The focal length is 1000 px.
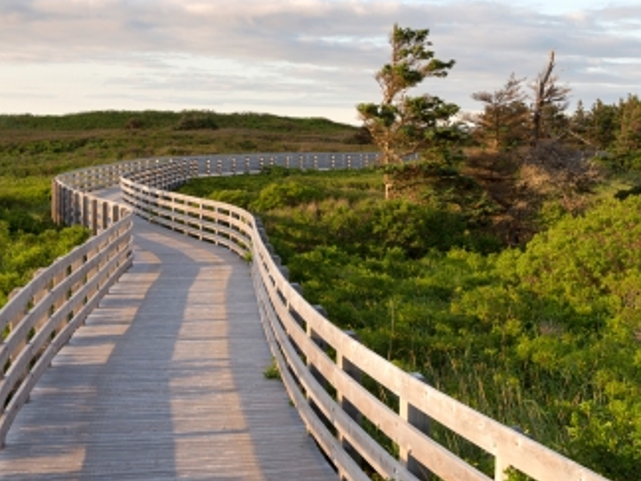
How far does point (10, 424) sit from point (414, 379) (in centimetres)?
444

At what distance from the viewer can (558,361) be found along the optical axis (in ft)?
40.1

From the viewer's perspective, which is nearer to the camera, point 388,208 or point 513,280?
point 513,280

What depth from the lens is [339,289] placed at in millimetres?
19521

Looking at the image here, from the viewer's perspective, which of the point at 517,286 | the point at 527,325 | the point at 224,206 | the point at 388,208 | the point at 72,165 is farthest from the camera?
the point at 72,165

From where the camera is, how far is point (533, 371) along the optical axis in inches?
479

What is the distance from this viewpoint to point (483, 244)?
112 feet

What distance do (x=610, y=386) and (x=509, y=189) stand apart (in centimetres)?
2707

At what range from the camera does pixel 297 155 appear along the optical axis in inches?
2539

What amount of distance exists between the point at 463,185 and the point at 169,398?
1098 inches

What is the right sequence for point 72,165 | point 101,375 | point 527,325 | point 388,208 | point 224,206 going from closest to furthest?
point 101,375 < point 527,325 < point 224,206 < point 388,208 < point 72,165

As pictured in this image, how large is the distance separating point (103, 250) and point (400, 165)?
22015 millimetres

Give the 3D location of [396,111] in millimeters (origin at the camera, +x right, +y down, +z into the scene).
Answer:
(2978, -5014, 38709)

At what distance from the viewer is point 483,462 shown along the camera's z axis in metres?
7.43

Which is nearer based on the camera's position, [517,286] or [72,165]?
[517,286]

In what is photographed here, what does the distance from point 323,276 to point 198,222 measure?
7.36 meters

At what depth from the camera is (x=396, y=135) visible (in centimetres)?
3853

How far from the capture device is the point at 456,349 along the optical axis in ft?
44.4

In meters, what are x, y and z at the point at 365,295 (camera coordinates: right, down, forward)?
(0.90, 1.11, 19.90)

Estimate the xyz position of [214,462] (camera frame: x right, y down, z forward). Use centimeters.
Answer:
(-84, 177, 808)

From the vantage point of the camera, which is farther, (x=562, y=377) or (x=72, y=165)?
(x=72, y=165)

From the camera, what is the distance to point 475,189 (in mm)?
36957

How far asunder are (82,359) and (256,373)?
2.19m
